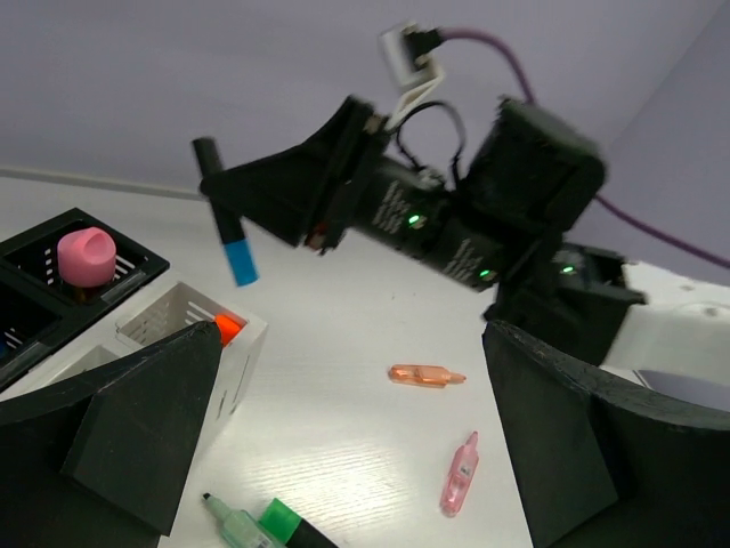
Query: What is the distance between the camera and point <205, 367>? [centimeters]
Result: 13.9 centimetres
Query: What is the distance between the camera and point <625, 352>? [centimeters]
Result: 27.3 centimetres
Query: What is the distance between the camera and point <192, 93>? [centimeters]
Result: 62.0 centimetres
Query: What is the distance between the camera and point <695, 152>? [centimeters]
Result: 78.9 centimetres
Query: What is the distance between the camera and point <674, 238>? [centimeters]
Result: 81.3 centimetres
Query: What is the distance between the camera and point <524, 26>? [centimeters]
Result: 69.4 centimetres
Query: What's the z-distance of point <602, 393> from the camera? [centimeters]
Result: 8.3 centimetres
